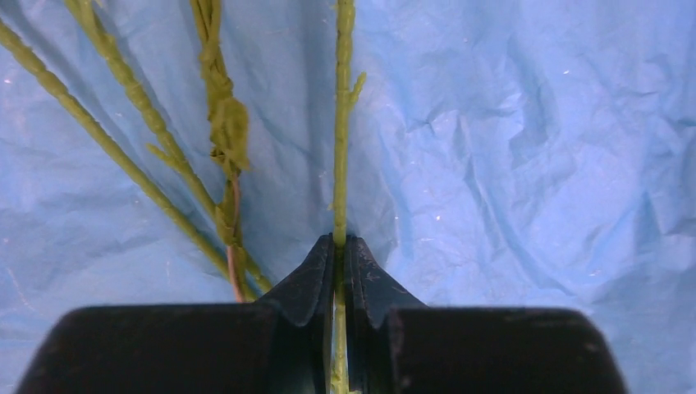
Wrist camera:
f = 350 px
How far is the spot at <268, 25> from where the picture was taken?
a) 440 millimeters
b) 233 millimeters
c) 66 millimeters
d) 124 millimeters
Answer: d
Can you tell if the spot at <370, 183> is more than 61 millimeters away from the camera?
a) Yes
b) No
Answer: a
Taking depth into account, what's the distance between the spot at <268, 25> and the spot at <391, 139>?
a) 32 millimeters
b) 60 millimeters
Answer: b
How far is the spot at <306, 144> from me, looking through this camera?
a) 133 millimeters
b) 86 millimeters
Answer: a
